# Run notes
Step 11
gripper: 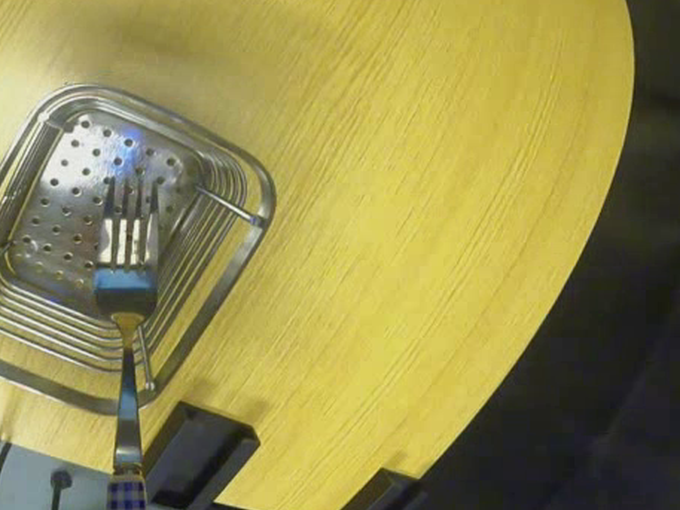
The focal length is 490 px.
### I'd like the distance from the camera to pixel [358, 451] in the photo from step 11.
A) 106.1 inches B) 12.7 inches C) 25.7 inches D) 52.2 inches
B

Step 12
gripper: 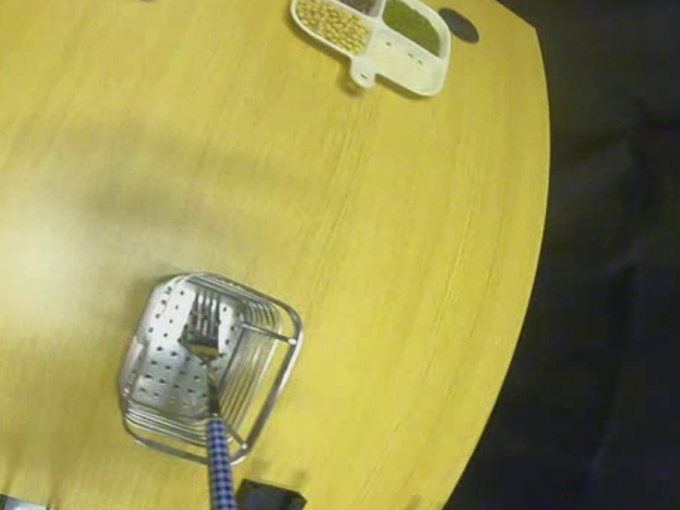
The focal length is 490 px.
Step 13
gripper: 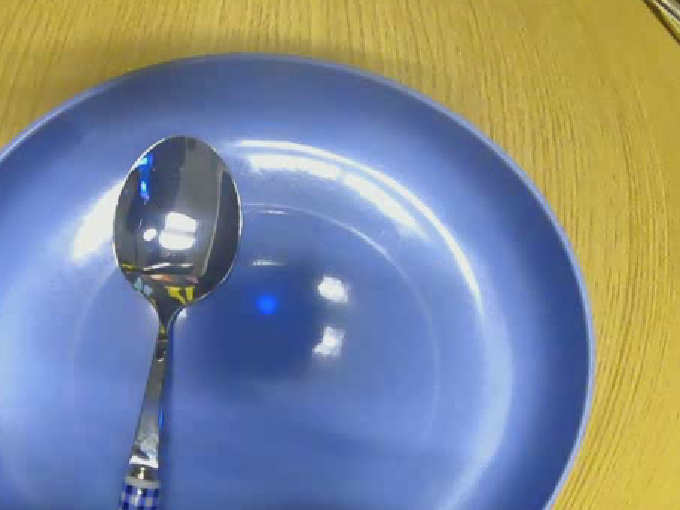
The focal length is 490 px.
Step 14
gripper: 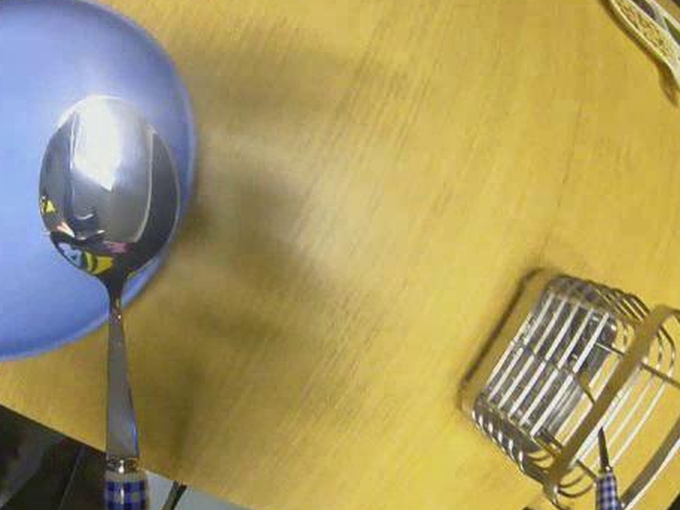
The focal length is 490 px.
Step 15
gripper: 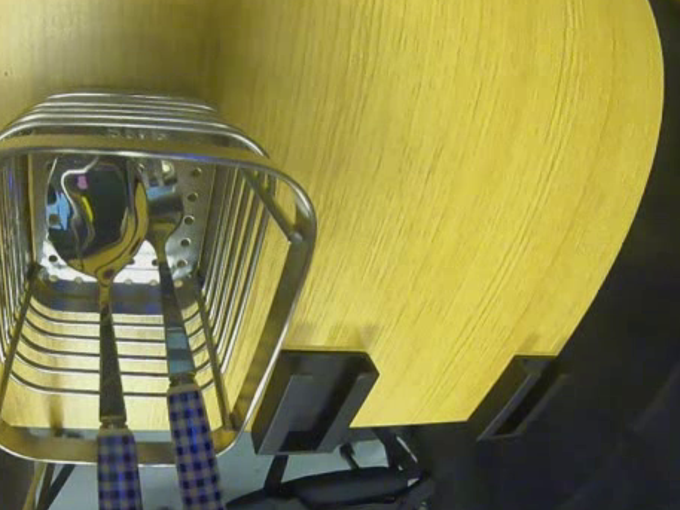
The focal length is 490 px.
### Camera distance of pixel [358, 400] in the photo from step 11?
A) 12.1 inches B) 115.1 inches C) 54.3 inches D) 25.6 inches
A

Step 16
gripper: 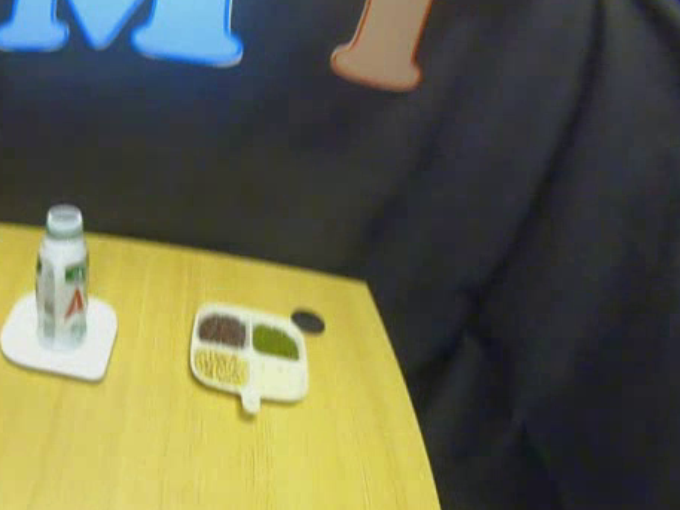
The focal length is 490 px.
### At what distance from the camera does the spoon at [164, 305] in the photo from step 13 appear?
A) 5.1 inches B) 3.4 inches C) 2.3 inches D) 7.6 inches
A

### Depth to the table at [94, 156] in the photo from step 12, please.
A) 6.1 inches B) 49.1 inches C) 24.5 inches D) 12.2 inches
D

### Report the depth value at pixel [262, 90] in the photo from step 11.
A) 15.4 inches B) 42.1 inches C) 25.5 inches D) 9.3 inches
D

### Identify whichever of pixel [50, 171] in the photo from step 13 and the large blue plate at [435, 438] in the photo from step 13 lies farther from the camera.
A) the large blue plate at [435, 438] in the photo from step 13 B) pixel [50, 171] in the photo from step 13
A

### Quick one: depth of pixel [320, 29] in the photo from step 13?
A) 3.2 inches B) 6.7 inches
B

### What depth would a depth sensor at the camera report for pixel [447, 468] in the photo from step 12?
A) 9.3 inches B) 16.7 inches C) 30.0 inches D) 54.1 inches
B

